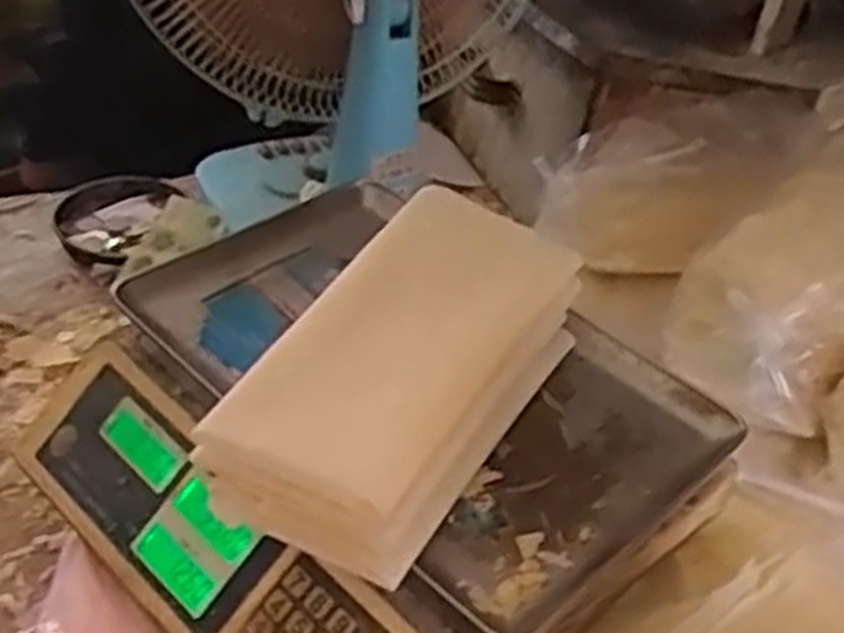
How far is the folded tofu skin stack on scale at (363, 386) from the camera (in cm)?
56.0
